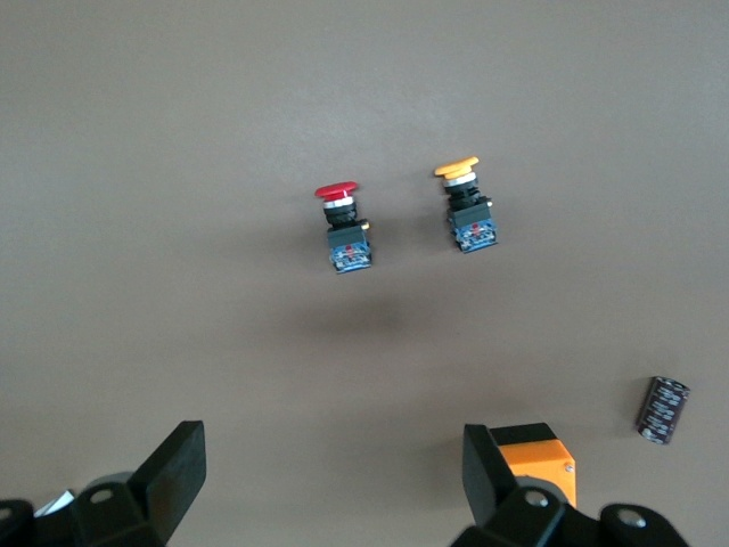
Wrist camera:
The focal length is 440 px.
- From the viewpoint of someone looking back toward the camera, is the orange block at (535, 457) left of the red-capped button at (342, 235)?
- Yes
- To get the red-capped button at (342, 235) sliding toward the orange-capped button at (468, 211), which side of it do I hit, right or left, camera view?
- Left
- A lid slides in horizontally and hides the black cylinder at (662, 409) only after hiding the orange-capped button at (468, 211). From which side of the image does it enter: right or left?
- Left
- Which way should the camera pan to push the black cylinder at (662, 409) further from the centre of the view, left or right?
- Left
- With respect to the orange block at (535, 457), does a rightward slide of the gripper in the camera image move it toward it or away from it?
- Toward it
